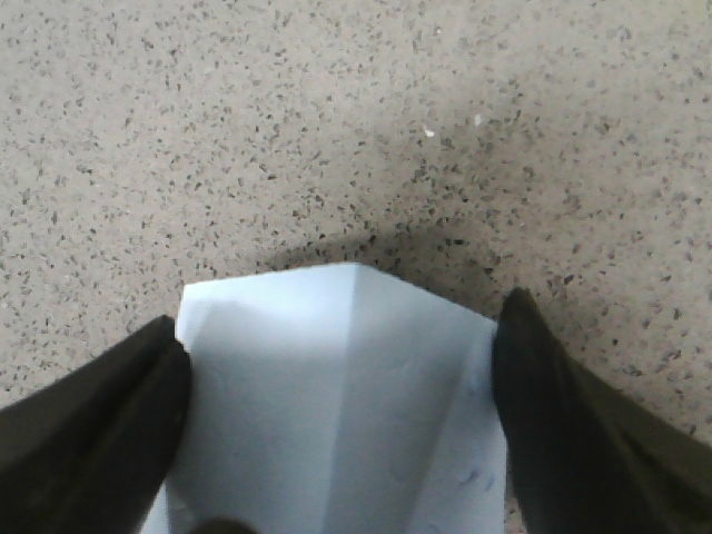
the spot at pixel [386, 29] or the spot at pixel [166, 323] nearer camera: The spot at pixel [166, 323]
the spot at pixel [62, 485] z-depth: 2.7 inches
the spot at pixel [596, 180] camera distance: 6.5 inches
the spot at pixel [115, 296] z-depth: 7.2 inches
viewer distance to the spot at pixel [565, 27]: 6.8 inches
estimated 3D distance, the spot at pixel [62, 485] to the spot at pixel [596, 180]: 6.1 inches
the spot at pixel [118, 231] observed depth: 7.3 inches
